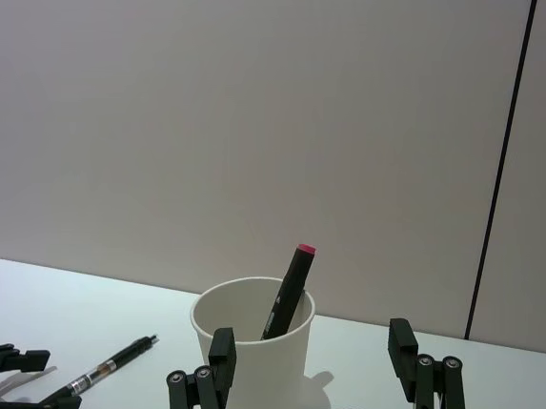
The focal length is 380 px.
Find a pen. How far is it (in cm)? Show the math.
Location: (77, 386)
Opposite edges: (49, 404), (156, 336)
Apparent span = sqrt((156 - 49)**2 + (404 - 336)**2) = 127 px
Real span ~ 12.0 cm
Depth = focal length * real span / apparent span = 380 * 12.0 / 127 = 35.9 cm
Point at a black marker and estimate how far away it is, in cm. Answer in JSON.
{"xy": [291, 290], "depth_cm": 28.2}
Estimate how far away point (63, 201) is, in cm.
50.6
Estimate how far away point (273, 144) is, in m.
0.398
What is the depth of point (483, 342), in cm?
41.4
